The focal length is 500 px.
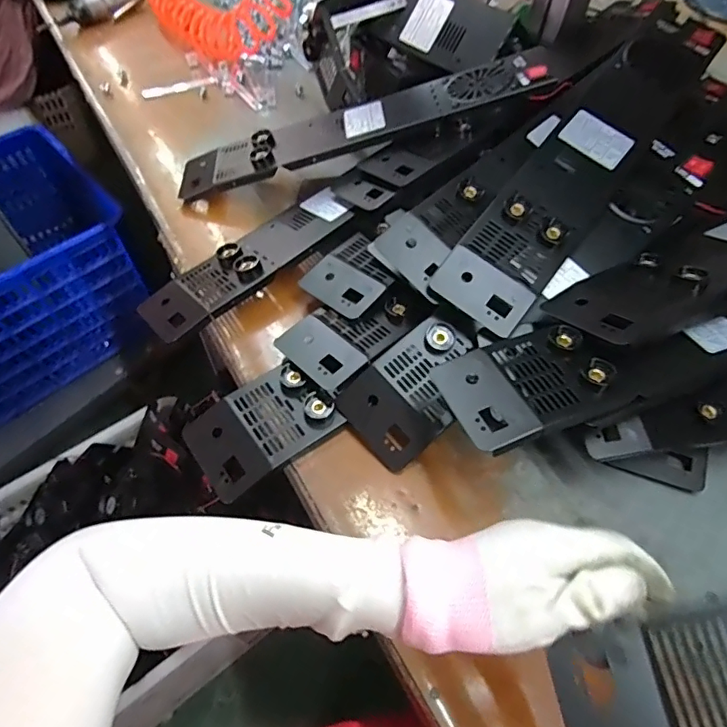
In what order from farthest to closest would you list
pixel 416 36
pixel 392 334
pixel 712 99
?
pixel 416 36, pixel 712 99, pixel 392 334

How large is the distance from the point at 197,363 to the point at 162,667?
2.596 ft

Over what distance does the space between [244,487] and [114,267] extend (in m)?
0.848

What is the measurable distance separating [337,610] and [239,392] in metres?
0.295

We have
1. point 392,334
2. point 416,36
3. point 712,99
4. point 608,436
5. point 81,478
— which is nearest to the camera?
point 608,436

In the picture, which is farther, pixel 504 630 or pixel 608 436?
pixel 608 436

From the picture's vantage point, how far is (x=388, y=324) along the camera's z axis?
21.49 inches

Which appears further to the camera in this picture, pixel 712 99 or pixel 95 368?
pixel 95 368

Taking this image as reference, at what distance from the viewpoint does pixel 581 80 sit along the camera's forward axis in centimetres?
61.5

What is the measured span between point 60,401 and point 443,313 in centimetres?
105.6

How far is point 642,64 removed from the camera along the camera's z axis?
613mm

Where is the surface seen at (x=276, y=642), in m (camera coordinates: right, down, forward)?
(-0.189, 0.607, 1.099)

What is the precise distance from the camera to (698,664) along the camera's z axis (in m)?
0.276

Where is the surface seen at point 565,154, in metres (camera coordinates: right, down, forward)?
(0.225, -0.233, 0.563)

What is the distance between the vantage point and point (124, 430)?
1002 millimetres

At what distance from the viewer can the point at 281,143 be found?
69.0 cm

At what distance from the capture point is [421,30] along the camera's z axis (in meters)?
0.732

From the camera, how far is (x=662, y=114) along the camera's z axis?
57.9 centimetres

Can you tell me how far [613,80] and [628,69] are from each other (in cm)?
2.8

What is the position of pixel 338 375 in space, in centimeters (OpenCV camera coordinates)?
(-2.5, 1.2, 50.5)

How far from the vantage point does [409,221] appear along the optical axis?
0.533 meters

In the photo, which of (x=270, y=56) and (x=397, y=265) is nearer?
(x=397, y=265)

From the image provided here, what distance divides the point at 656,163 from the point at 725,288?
178 mm
